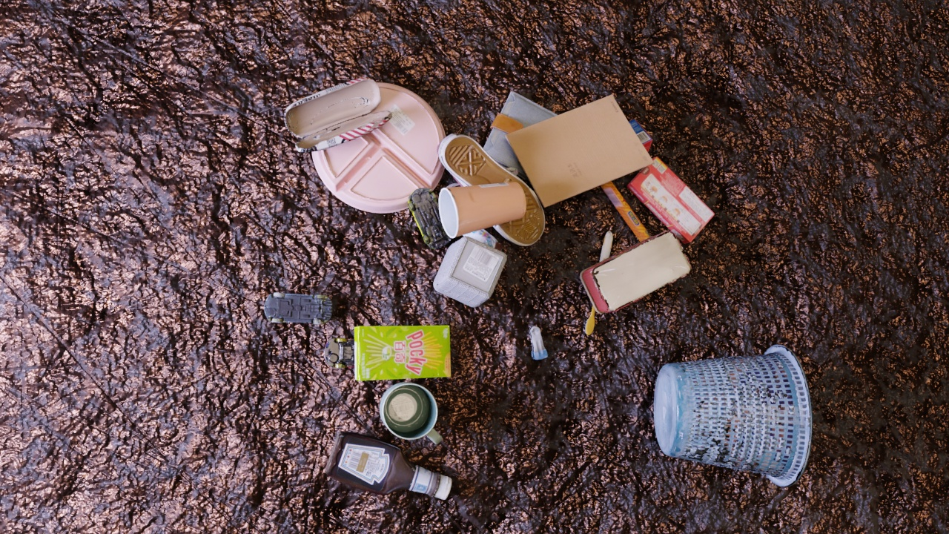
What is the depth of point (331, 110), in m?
1.047
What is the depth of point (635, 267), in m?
1.113
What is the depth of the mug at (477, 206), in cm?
106.3
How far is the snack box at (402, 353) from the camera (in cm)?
108.9
